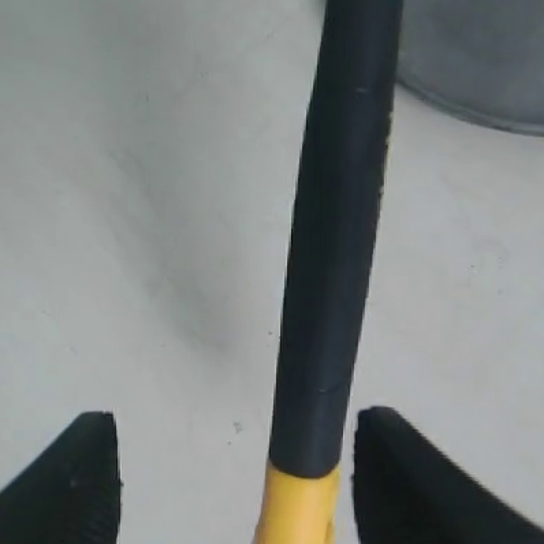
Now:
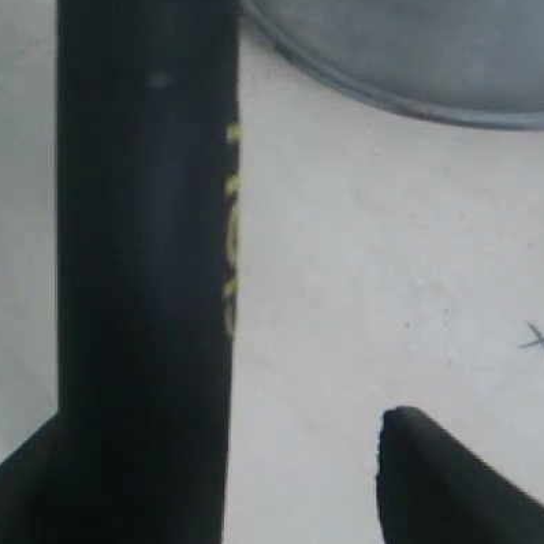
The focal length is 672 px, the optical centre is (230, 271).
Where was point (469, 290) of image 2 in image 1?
[519, 245]
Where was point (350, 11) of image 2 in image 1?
[448, 54]
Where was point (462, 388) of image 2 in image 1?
[509, 310]
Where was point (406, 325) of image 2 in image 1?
[473, 267]
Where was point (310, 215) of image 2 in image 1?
[410, 191]
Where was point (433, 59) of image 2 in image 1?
[504, 89]
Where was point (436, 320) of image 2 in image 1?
[494, 264]
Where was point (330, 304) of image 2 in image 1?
[420, 251]
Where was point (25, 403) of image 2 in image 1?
[199, 311]
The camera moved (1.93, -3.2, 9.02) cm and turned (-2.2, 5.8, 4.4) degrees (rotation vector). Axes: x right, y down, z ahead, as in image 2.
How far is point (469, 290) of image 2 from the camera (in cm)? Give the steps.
Match in image 1: (519, 245)
Lens distortion: small
With the camera's turn undone = (519, 245) rotated by (2.2, -5.8, -4.4) degrees = (439, 202)
Disparity in y = 202 - 290 = -88 px
Pixels from centre = 202 - 271 = -69 px
Depth = (focal length * move down - pixels from centre * move ahead) / disparity = (672 * (-3.2) - (-69) * 9.02) / (-88) = (-2150.4 - (-622.38)) / (-88) = -1528.02 / (-88) = 17.4 cm
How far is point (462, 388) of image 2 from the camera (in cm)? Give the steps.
Match in image 1: (509, 310)
Lens distortion: small
With the camera's turn undone = (509, 310) rotated by (2.2, -5.8, -4.4) degrees = (433, 265)
Disparity in y = 265 - 388 = -123 px
Pixels from centre = 265 - 271 = -6 px
Depth = (focal length * move down - pixels from centre * move ahead) / disparity = (672 * (-3.2) - (-6) * 9.02) / (-123) = (-2150.4 - (-54.12)) / (-123) = -2096.28 / (-123) = 17.0 cm
